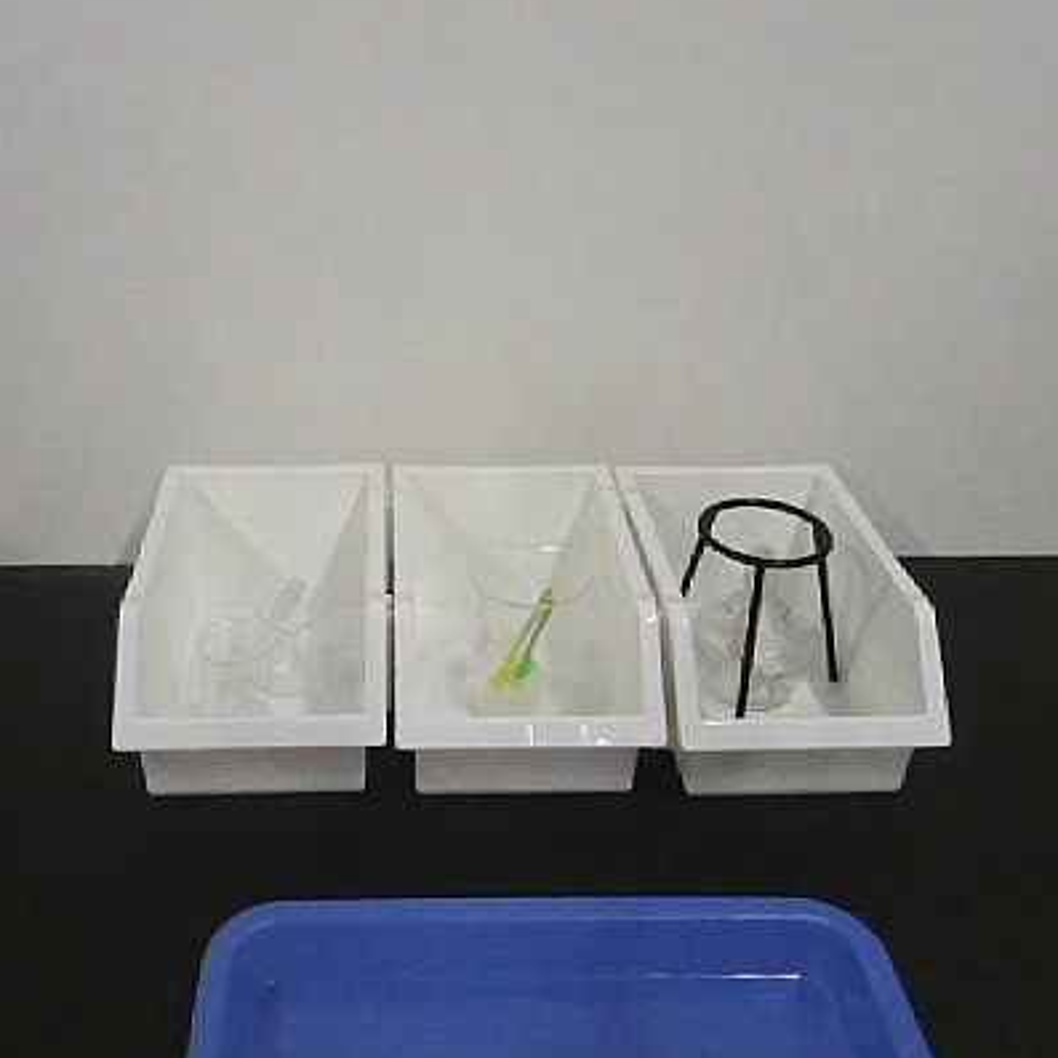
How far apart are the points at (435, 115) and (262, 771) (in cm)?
44.3
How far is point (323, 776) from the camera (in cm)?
77.4
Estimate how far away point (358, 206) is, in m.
0.910
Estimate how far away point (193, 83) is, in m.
0.871
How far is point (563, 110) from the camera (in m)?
0.885
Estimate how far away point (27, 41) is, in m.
0.864
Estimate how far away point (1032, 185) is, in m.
0.922
